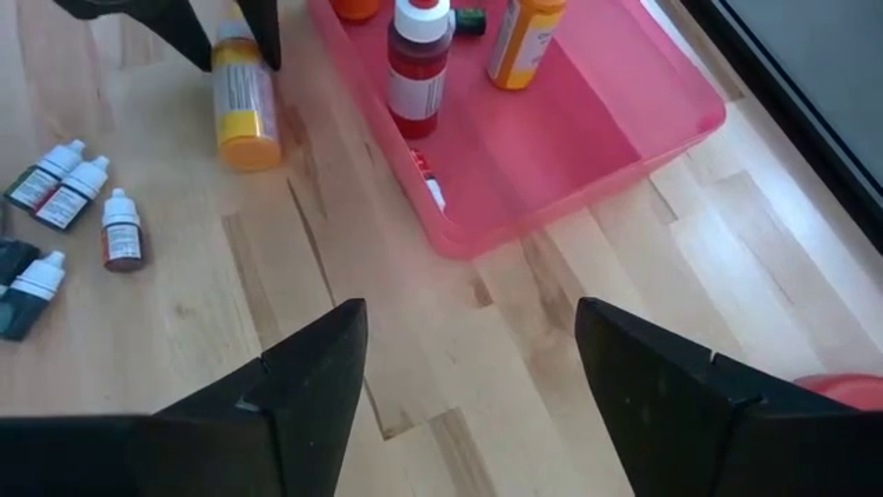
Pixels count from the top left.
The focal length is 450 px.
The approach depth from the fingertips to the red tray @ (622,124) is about 24.1 centimetres.
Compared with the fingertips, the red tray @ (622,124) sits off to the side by 12.2 centimetres to the right.
